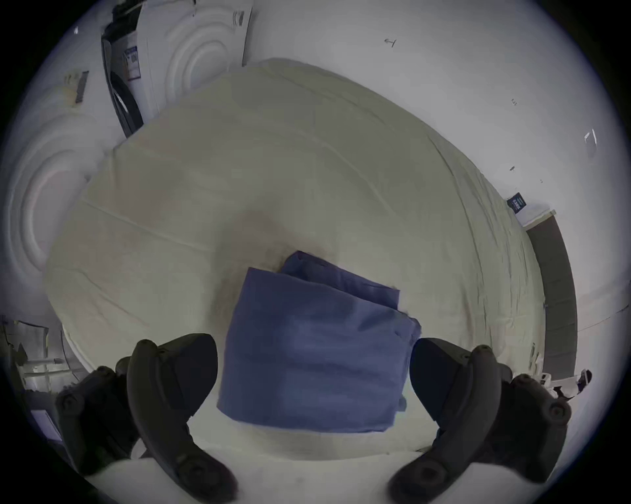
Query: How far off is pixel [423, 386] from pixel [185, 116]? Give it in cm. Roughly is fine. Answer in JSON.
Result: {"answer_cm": 49}
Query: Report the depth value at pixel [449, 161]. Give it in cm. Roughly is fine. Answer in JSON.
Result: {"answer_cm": 50}
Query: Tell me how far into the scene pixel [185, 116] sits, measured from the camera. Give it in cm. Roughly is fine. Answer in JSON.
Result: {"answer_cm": 25}
